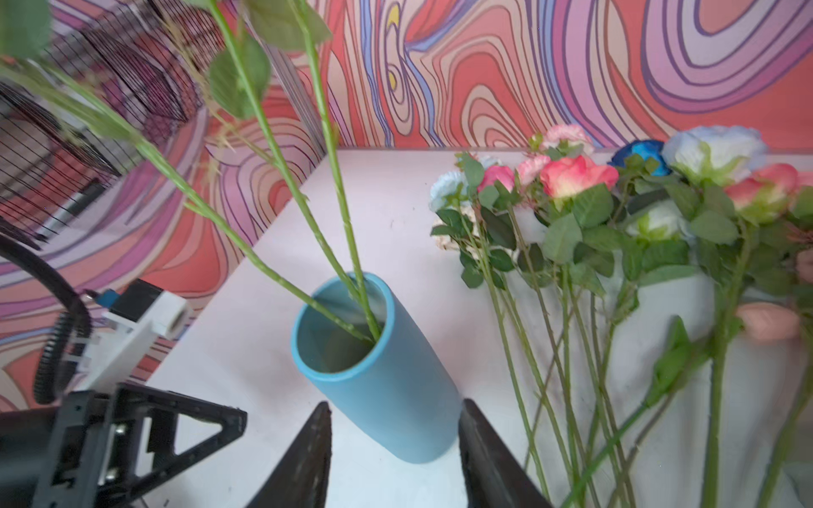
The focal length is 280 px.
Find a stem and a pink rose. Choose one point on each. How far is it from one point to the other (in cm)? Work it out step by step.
Stem: at (707, 484), depth ≈ 23.0 cm
Pink rose: at (568, 177), depth ≈ 37.5 cm
Difference across the image ≈ 26.8 cm
Depth difference = 37.5 − 23.0 = 14.5 cm
Total distance = √(difference across the image² + depth difference²) = √(26.8² + 14.5²) = 30.5 cm
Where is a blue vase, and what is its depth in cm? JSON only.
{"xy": [388, 383], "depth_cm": 17.7}
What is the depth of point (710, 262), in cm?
29.9
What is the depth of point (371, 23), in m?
0.55
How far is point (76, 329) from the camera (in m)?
0.21
